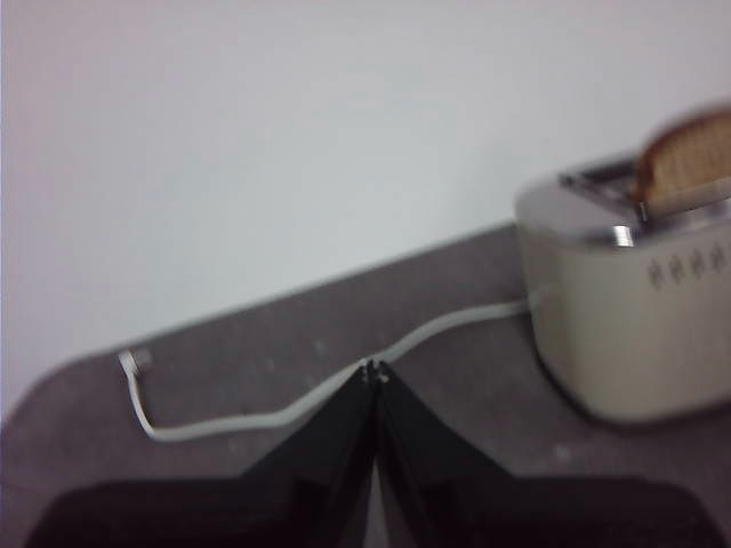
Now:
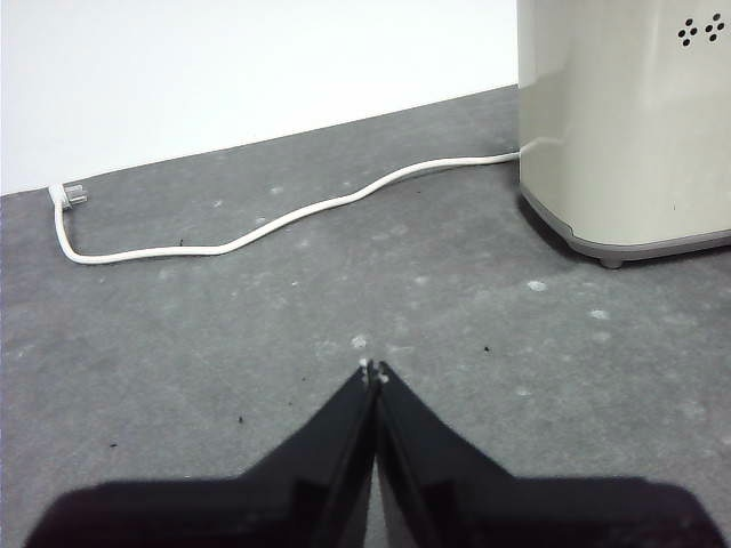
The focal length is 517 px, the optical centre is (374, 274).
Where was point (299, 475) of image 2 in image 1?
on the gripper
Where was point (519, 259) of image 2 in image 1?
[544, 424]
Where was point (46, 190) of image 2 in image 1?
[115, 356]
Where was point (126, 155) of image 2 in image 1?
[183, 315]
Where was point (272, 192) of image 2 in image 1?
[317, 349]
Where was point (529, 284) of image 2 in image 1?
[556, 450]
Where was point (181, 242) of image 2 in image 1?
[243, 410]
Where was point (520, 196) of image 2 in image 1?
[538, 356]
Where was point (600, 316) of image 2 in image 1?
hidden
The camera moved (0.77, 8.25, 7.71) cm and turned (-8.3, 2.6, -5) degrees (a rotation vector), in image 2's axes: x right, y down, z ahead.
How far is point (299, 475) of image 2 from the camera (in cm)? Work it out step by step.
Match in image 1: it moves with the camera, so can't triangulate
Estimated depth ≈ 8.0 cm
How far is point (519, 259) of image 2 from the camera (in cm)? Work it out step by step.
Match in image 1: (544, 424)
Lens distortion: small
With the camera's turn undone = (544, 424) rotated by (8.3, -2.6, 5) degrees = (504, 357)
Parallax in y = 357 - 259 = 98 px
Pixels from centre = 357 - 274 = 83 px
Depth = (focal length × move down - pixels from centre × move ahead) / parallax = (517 × 8.25 - 83 × 7.71) / 98 = (4265.25 - 639.93) / 98 = 3625.32 / 98 = 37.0 cm
